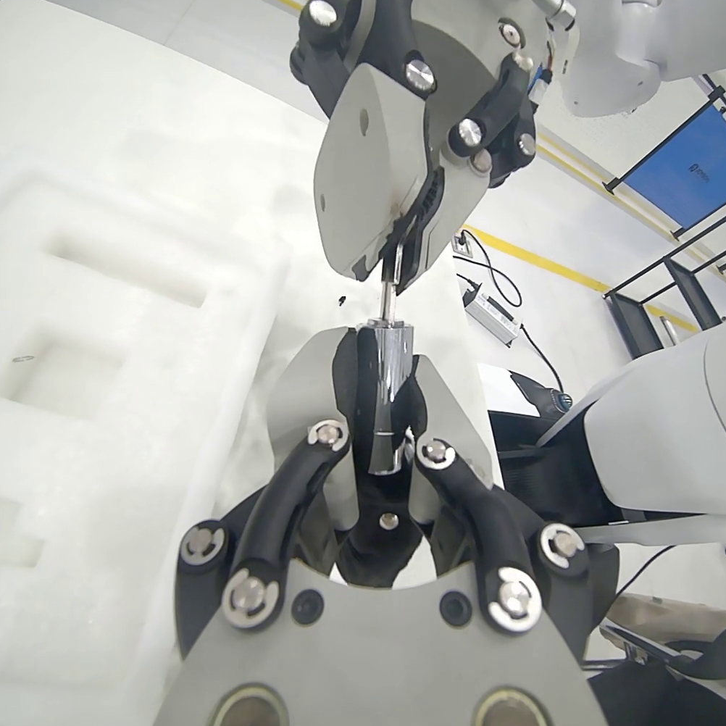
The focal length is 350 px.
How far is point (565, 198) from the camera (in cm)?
265.6
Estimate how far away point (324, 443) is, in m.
0.085
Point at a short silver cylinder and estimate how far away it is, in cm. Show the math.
Position in the image: (393, 340)
Edges: (386, 322), (386, 474)
Apparent size = 474 - 322 = 152 px
True size ≈ 4.9 cm
Depth = focal length * true size / apparent size = 350 * 4.9 / 152 = 11.3 cm
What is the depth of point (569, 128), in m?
3.047
